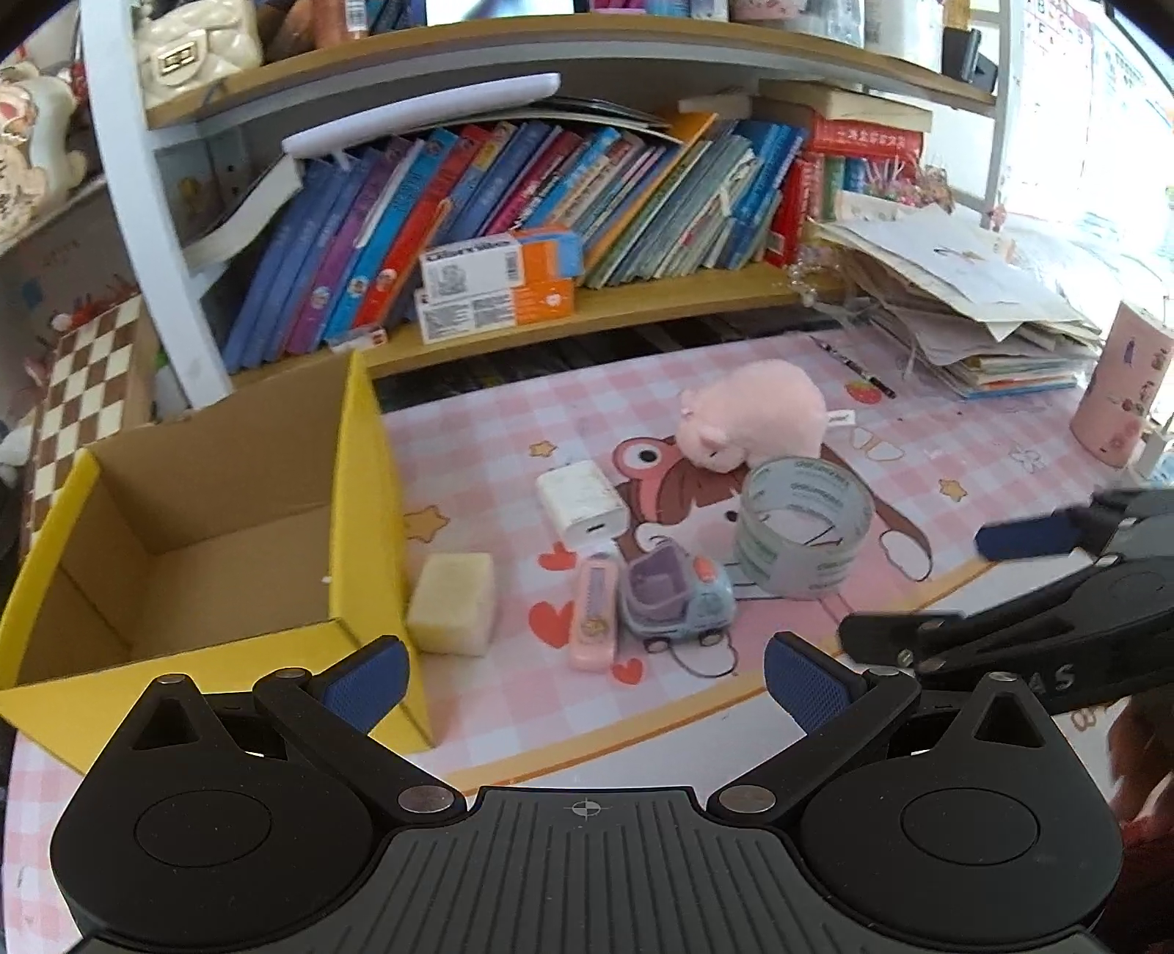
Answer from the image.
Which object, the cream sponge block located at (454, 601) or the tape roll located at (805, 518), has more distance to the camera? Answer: tape roll
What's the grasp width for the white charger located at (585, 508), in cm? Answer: 4.5
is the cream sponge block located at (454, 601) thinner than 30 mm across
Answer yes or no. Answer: no
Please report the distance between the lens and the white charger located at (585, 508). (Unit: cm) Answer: 33.3
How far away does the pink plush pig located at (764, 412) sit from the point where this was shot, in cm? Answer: 34.5
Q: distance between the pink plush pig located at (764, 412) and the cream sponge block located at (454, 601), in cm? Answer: 22.7
